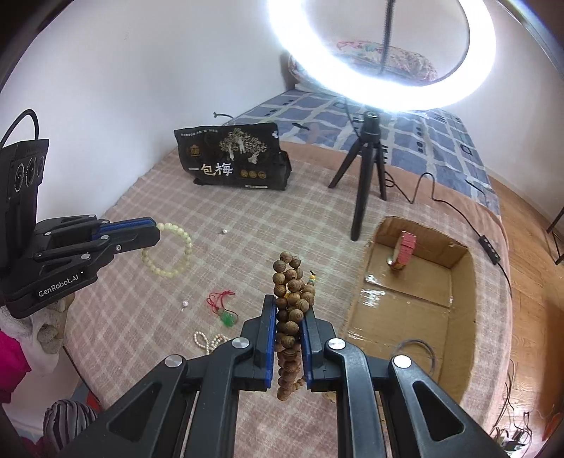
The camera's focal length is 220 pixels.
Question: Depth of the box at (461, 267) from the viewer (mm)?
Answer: 256 mm

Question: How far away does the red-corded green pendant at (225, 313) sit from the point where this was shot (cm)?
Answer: 28.5 cm

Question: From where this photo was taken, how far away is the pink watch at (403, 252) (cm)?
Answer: 26.1 cm

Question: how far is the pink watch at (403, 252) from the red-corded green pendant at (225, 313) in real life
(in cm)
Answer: 25.9 cm

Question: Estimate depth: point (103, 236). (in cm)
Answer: 11.8 cm

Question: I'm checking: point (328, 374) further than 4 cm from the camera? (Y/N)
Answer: Y

